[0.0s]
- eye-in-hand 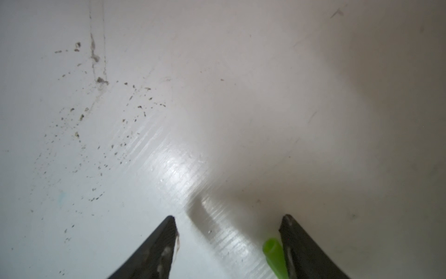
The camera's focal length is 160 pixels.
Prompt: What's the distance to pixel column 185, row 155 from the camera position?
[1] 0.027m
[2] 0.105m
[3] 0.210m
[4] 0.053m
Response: 2

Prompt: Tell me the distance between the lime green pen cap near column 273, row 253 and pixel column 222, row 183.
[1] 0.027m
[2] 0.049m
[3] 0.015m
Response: 2

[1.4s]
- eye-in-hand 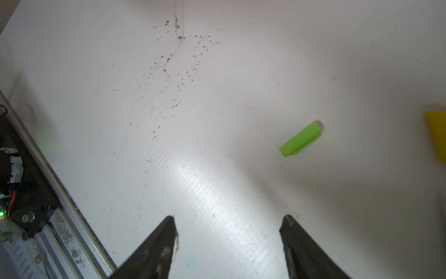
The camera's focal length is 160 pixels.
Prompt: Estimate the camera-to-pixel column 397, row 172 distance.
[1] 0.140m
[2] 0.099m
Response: 1

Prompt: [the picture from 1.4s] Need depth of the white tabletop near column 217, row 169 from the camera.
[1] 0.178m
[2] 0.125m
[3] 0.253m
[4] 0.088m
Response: 1

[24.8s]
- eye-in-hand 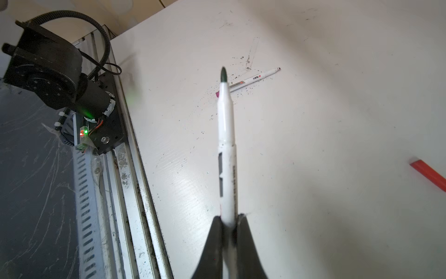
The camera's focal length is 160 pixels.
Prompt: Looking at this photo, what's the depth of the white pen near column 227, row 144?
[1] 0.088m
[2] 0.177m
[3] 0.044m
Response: 1

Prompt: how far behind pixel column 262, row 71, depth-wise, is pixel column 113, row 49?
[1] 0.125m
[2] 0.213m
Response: 1

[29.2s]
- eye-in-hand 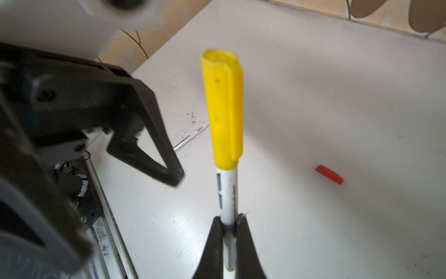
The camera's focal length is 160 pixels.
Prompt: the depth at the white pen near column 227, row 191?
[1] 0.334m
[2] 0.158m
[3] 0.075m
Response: 3

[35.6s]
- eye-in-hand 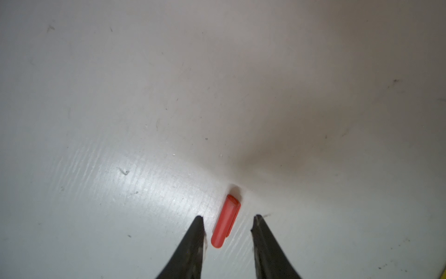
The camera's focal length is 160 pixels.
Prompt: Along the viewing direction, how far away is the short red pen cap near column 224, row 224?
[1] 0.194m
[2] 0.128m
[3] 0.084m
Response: 2

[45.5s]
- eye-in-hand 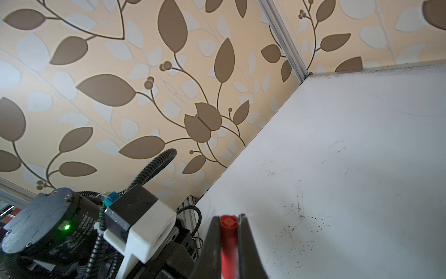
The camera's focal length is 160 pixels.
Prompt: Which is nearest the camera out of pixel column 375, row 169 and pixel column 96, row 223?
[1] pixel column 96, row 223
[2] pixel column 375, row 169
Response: 1

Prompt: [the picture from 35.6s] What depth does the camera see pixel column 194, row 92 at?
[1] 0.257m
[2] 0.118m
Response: 2

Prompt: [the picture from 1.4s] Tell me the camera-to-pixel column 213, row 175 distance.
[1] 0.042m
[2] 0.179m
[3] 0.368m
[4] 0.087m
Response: 2

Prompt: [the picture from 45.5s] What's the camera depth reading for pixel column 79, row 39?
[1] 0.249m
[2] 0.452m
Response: 2

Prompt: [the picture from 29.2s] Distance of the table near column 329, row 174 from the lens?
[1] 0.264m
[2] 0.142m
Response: 1

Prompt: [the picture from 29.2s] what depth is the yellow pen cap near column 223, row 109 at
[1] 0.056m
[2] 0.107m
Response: 1

